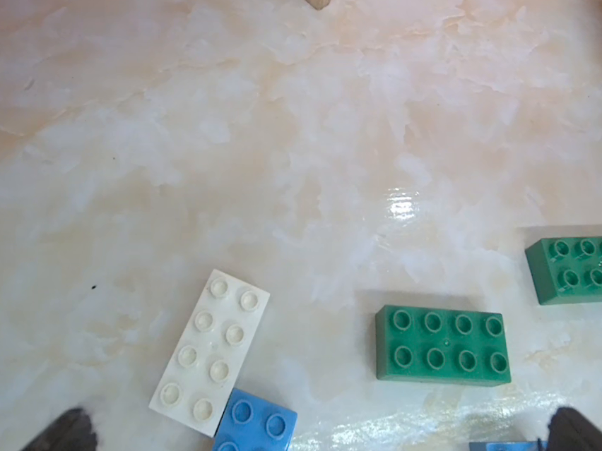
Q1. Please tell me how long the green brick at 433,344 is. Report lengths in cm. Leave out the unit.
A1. 6.6

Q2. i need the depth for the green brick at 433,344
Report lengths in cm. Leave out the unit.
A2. 23.7

